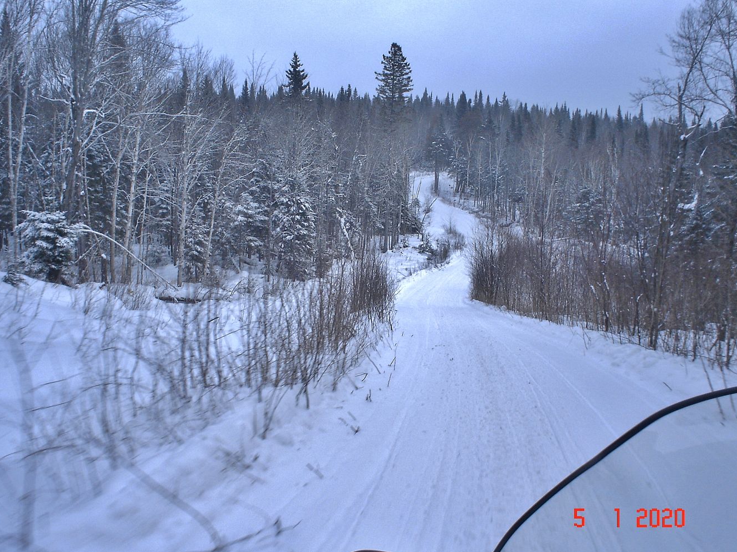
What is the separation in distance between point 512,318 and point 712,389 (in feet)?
30.3

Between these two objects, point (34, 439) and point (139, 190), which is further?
point (139, 190)

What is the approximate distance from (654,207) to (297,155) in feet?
73.3

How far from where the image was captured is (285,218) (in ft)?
81.9

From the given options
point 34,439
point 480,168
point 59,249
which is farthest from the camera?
point 480,168

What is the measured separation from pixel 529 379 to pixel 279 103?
106ft

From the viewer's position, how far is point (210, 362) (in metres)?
4.06

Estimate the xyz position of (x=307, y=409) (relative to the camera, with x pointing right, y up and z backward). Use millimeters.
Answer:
(-673, -1467, -4360)

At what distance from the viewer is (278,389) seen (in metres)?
4.35

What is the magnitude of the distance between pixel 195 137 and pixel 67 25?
805 cm

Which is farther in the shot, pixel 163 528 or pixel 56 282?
pixel 56 282

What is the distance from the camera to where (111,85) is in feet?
51.0

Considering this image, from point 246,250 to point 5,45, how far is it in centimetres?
1835

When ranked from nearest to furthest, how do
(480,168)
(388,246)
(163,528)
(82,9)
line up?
(163,528)
(82,9)
(388,246)
(480,168)

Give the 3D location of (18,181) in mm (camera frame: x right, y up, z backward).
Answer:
(-18417, 4984, -20539)

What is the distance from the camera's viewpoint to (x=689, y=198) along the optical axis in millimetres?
7832

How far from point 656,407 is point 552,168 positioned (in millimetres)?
39822

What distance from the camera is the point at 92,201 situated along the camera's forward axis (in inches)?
1023

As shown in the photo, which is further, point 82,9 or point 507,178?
point 507,178

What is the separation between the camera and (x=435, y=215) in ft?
195

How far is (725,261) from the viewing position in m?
6.13

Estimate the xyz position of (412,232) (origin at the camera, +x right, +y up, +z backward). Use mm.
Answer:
(5378, 5407, -49023)

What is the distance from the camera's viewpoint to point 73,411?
3017mm
